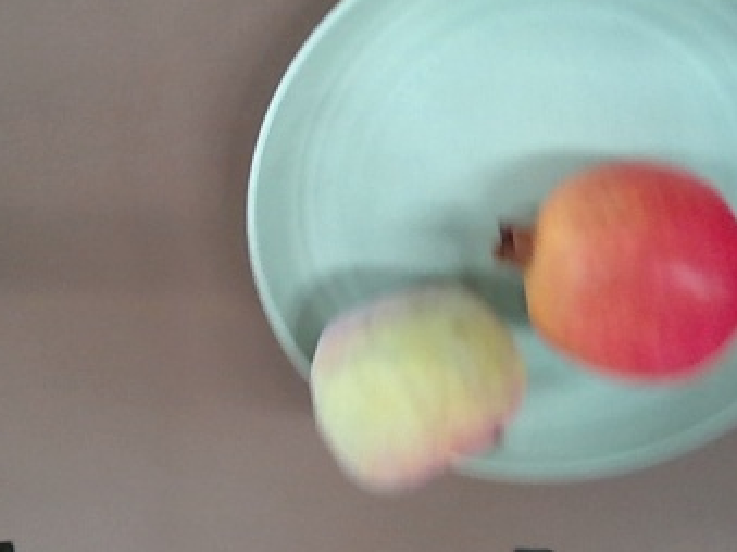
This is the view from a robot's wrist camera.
Along the camera's viewing axis, the spot at (35, 181) is 13.1 in out.
The 3D distance between the spot at (7, 77) and the spot at (35, 181) comes to 1.7 in.
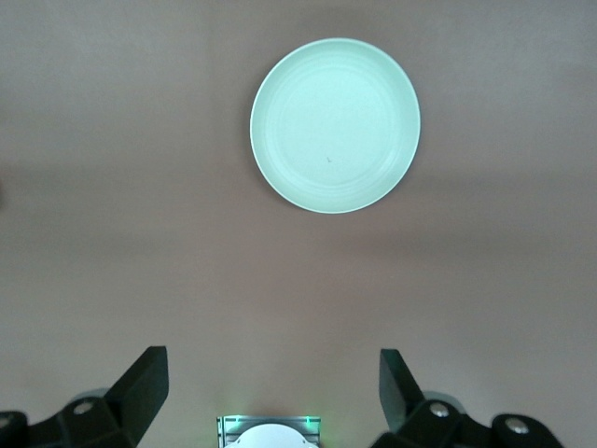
Along the camera's viewing axis, the spot at (366, 255) is 22.1 in out.
The 3D distance between the spot at (366, 255) and the spot at (51, 133) comes to 19.0 in.
